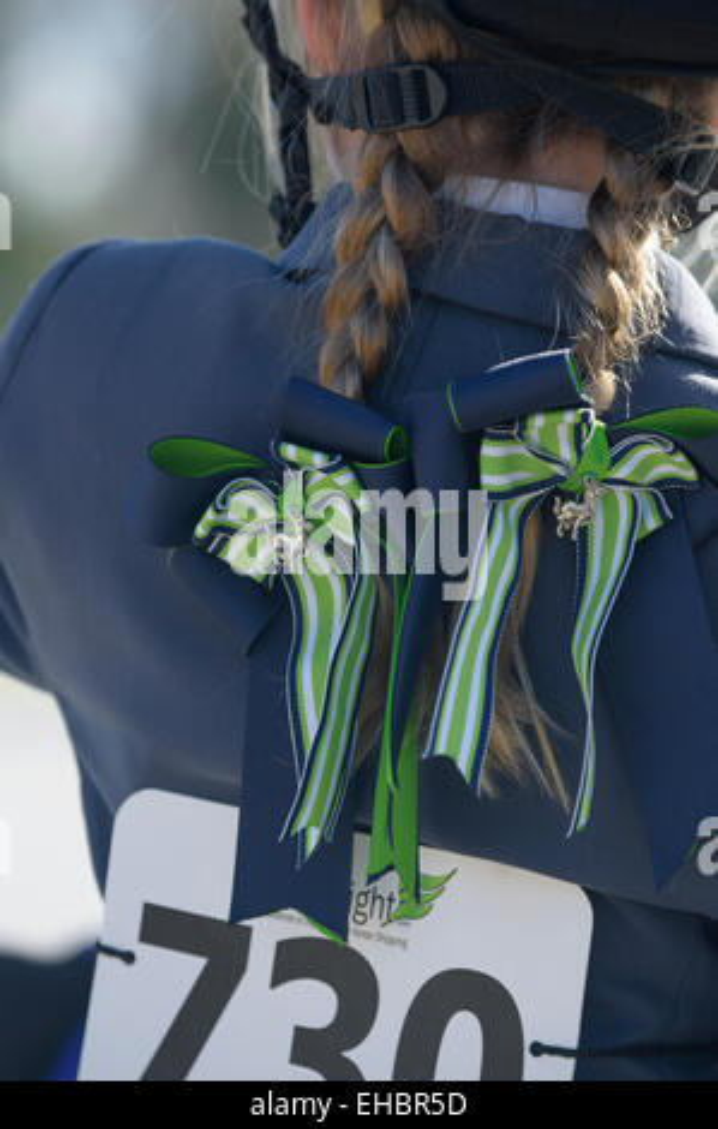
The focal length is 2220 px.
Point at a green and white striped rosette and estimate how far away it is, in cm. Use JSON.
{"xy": [599, 558], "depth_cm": 87.6}
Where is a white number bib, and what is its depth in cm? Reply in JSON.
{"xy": [325, 983], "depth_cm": 96.2}
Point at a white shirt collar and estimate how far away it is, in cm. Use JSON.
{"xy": [519, 200], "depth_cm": 91.2}
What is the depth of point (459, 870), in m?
0.933
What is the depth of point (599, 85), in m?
0.871
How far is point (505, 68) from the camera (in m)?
0.878
